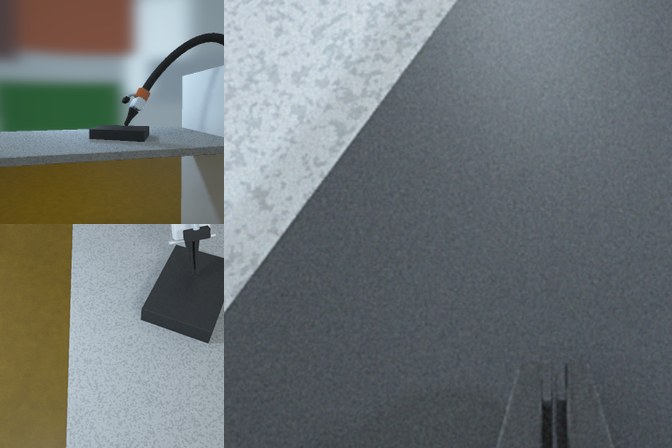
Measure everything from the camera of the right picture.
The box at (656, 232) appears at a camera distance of 0.114 m.
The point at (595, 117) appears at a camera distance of 0.130 m.
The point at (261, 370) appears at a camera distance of 0.137 m.
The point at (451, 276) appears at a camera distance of 0.128 m.
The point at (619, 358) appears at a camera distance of 0.107 m.
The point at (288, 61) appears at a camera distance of 0.242 m.
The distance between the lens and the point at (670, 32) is 0.132 m.
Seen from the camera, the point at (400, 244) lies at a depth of 0.137 m.
